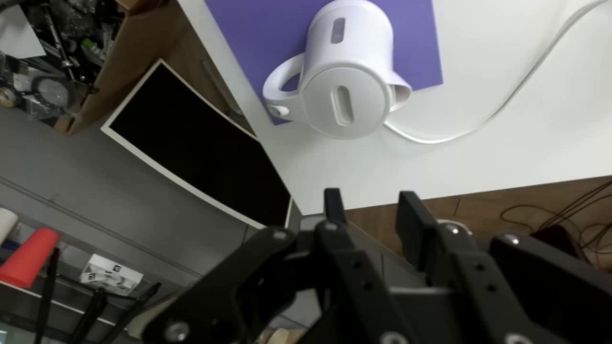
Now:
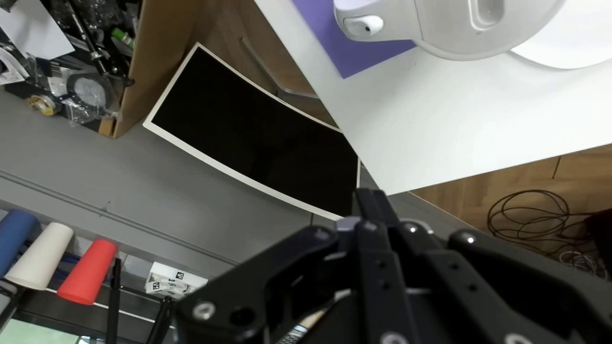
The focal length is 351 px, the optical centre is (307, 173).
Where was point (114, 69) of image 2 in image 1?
[82, 77]
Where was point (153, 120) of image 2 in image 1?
[110, 126]
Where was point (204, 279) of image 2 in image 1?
[140, 273]
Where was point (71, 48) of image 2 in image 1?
[43, 53]
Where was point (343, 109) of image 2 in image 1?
[274, 146]
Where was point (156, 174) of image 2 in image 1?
[105, 173]
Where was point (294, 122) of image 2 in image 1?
[241, 141]
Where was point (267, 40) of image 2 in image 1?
hidden
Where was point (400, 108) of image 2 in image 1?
[315, 151]
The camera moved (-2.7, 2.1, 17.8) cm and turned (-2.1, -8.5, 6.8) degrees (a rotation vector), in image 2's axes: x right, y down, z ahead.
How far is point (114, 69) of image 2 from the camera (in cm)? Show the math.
Match in image 1: (82, 77)
Lens distortion: small
With the camera's turn undone = (82, 77) rotated by (2.1, 8.5, -6.8) degrees = (138, 94)
Shift in y = 94 - 69 = 25 px
Pixels from centre = 94 - 173 = -79 px
Depth = (focal length * move down - pixels from centre * move ahead) / shift = (351 * 2.1 - (-79) * 17.8) / 25 = (737.1 - (-1406.2)) / 25 = 2143.3 / 25 = 85.7 cm
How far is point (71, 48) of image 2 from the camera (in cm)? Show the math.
Match in image 1: (43, 53)
Lens distortion: small
With the camera's turn undone = (43, 53) rotated by (2.1, 8.5, -6.8) degrees = (103, 77)
Shift in x = 103 - 71 = 32 px
Pixels from centre = 103 - 307 = -204 px
Depth = (focal length * move right - pixels from centre * move ahead) / shift = (351 * (-2.7) - (-204) * 17.8) / 32 = (-947.7 - (-3631.2)) / 32 = 2683.5 / 32 = 83.9 cm
